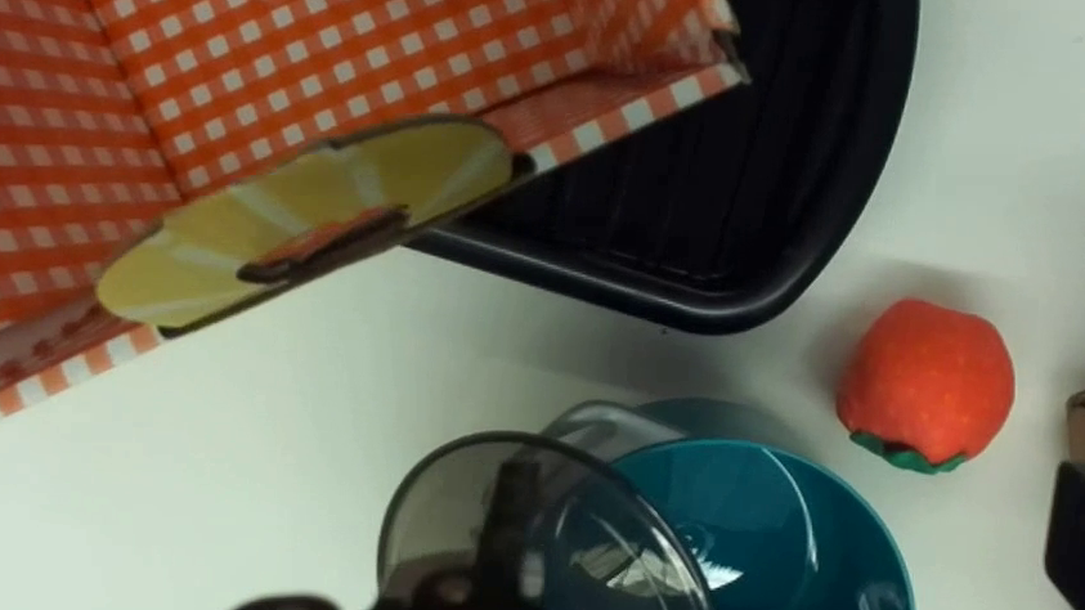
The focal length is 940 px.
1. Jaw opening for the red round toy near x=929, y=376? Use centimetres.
5.1cm.
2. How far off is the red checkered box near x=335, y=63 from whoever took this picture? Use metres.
0.273m.
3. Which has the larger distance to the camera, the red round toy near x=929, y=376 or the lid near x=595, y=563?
The red round toy.
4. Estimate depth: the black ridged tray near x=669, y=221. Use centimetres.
32.0cm.
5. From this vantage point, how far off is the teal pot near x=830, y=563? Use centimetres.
31.6cm.
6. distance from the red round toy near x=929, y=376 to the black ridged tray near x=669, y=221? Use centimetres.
9.9cm.
